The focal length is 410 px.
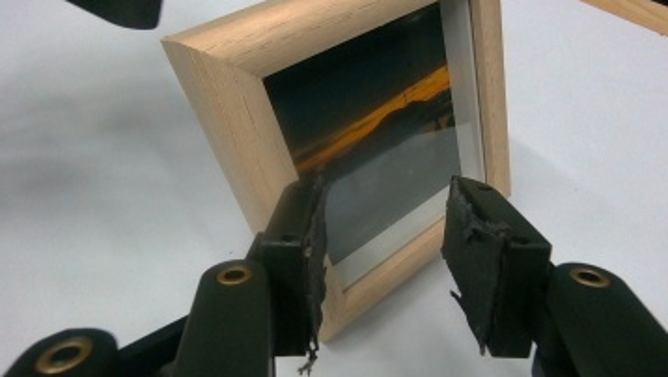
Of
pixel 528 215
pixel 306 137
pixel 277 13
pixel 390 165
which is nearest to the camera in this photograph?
pixel 277 13

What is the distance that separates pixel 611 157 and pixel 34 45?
0.42 m

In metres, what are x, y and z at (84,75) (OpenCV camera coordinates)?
(-0.179, -0.081, 0.297)

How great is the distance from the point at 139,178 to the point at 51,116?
92 millimetres

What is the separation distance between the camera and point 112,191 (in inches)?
8.96

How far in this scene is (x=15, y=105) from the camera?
278 millimetres

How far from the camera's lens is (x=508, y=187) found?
0.20 meters

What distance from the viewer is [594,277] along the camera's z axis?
0.07 metres

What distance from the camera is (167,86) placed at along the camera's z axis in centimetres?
28.6

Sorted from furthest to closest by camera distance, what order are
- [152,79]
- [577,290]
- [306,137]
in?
[152,79], [306,137], [577,290]

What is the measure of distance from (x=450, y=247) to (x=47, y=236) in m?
0.21

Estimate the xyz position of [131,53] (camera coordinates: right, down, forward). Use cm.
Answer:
(-15.4, -10.3, 31.4)

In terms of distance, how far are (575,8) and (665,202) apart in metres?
0.21

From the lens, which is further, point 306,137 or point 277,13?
point 306,137

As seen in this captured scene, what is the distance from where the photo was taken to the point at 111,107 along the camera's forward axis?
273mm

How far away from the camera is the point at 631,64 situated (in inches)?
11.20

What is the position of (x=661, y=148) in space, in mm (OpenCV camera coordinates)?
(193, -24, 232)

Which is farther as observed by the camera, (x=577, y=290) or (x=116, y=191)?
(x=116, y=191)

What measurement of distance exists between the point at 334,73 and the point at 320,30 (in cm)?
1.9

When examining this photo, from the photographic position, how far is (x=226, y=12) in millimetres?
351

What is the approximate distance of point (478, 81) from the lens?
16.8cm

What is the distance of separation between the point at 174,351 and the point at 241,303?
0.64 inches

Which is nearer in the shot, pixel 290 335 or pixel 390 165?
pixel 290 335
